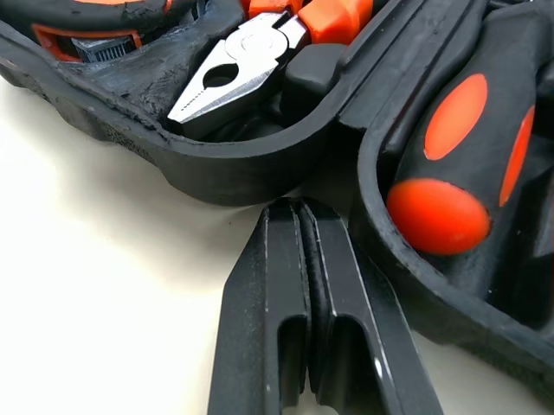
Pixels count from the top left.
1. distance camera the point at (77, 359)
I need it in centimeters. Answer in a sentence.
The point at (77, 359) is at a depth of 8.4 centimeters.
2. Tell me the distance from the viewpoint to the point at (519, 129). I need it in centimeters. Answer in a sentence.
From where the picture was taken, the point at (519, 129) is about 7.3 centimeters away.
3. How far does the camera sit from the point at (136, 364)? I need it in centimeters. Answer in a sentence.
The point at (136, 364) has a depth from the camera of 8.3 centimeters.
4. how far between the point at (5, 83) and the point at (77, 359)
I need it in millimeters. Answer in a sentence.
The distance of the point at (5, 83) from the point at (77, 359) is about 135 millimeters.
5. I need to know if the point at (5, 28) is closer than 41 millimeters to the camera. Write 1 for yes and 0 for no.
0
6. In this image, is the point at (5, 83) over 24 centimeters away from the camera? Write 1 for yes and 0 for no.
0
